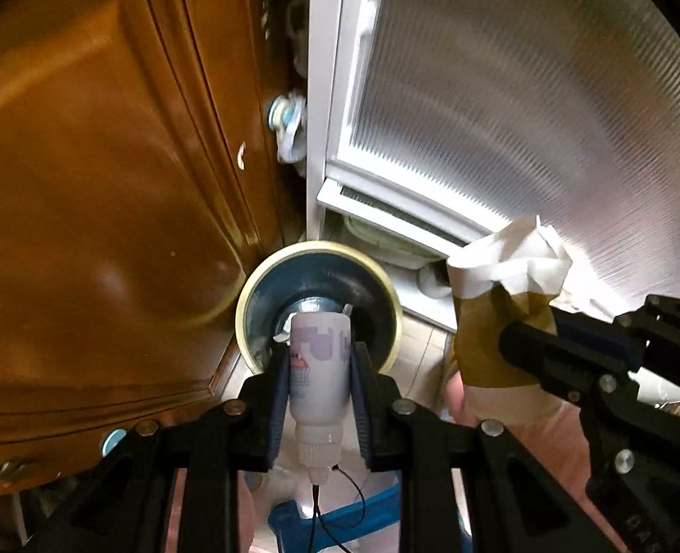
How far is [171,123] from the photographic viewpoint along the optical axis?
5.27 inches

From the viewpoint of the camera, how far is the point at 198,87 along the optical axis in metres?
0.137

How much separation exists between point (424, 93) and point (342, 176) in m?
0.121

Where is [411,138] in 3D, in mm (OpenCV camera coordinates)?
(56, -105, 205)

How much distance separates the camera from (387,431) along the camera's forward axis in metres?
0.065

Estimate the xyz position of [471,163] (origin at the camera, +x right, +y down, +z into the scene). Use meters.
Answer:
(0.102, -0.086, 0.200)

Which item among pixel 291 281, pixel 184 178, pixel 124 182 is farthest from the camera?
pixel 291 281

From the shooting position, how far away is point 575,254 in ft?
0.717

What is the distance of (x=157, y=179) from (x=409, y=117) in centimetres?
17.4

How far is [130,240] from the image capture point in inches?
5.79

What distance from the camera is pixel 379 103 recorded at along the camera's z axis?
0.609 ft

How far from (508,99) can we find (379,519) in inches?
21.88

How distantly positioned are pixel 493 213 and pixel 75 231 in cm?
29.9

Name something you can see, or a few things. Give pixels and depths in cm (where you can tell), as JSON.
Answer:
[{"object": "blue plastic stool", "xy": [332, 518], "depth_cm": 38.5}, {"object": "brown wooden door", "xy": [89, 209], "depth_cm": 10.4}, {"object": "round bin", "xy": [315, 247], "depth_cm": 42.6}, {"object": "small white bottle", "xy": [317, 348], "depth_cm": 9.5}, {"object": "white frosted-glass door", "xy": [521, 113]}]

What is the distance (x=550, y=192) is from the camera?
0.180m

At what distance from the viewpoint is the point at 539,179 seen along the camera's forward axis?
6.93 inches

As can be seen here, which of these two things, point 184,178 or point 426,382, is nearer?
point 184,178

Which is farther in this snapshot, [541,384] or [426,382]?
[426,382]
